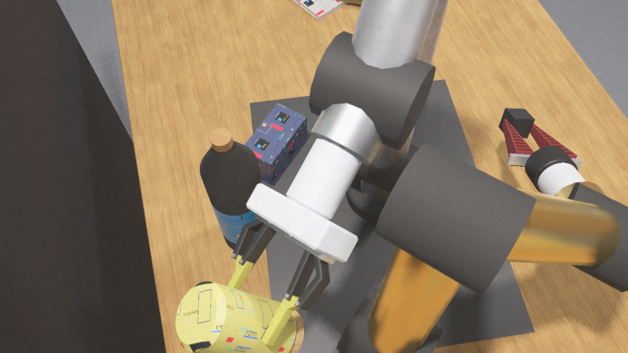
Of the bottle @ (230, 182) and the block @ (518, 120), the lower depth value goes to the bottle.
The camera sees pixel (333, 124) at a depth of 52.4cm.
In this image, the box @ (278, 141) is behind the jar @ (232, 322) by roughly 51.2cm.
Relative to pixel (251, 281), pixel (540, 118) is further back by 17.7cm.
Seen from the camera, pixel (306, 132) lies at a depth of 106.9cm.
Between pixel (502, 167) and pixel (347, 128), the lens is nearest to pixel (347, 128).
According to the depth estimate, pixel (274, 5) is 130.3cm from the camera.
